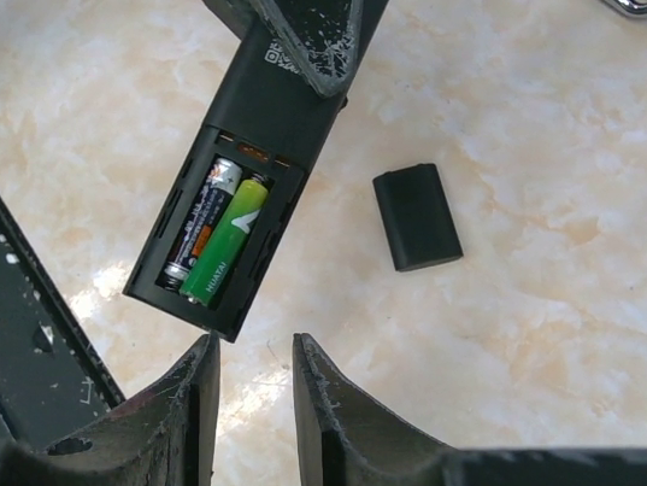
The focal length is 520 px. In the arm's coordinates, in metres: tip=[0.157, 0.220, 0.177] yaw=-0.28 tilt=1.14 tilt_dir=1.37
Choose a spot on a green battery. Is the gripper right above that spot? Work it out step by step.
Green battery: pixel (231, 233)
Going straight down, the gripper lands at: (311, 380)
Gap right in the picture: about -0.009 m
Gap up in the picture: about 0.037 m
Picture right, in the arm's axes = (cos(yaw), sin(yaw)) = (cos(-0.28), sin(-0.28)) = (0.961, -0.276)
Picture up, in the arm's axes = (-sin(yaw), cos(yaw)) = (0.276, 0.961)
Move = gap right * picture right + gap up * picture up = -0.009 * (0.961, -0.276) + 0.037 * (0.276, 0.961) = (0.002, 0.038) m
Goal = tip + move = (0.157, 0.220) + (0.002, 0.038) = (0.159, 0.258) m
Length of the move = sqrt(0.002^2 + 0.038^2) = 0.038 m
Lined up (within 0.02 m)? 0.038 >= 0.02, so no
